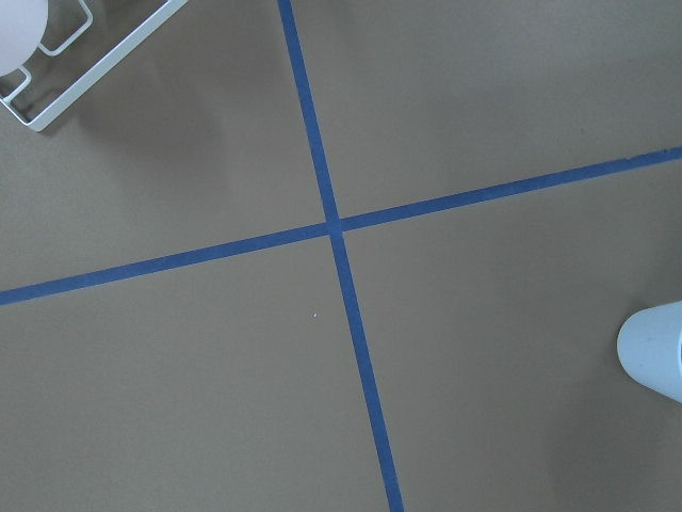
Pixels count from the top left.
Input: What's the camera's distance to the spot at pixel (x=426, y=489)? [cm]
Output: 36.0 cm
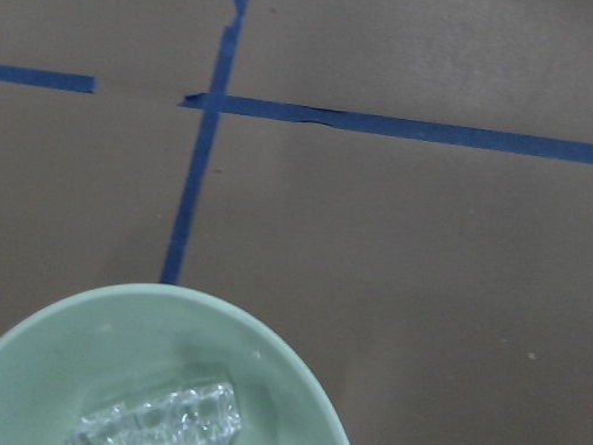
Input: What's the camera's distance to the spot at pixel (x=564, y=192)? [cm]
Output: 25.9 cm
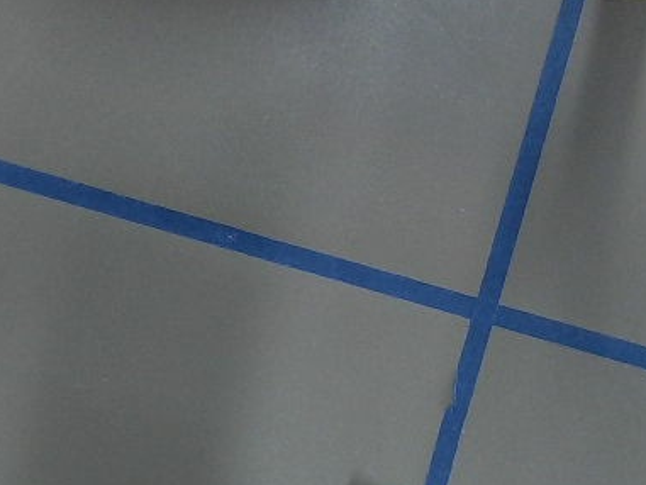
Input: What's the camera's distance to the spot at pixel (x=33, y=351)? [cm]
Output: 34.3 cm
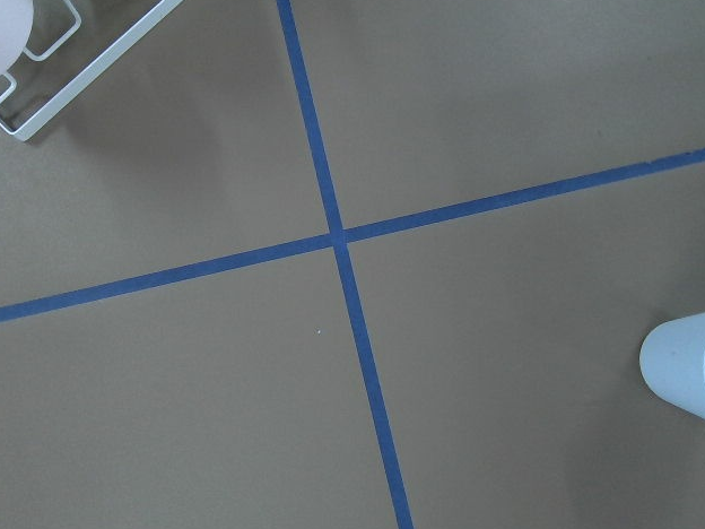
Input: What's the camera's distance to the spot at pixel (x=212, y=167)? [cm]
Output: 37.9 cm
